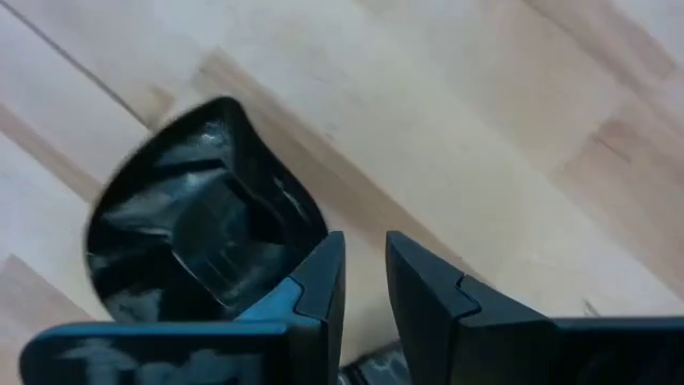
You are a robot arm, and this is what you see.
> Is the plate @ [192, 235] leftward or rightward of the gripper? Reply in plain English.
I'm going with left.
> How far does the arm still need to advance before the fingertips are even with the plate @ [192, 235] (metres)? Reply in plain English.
0.015m or so.
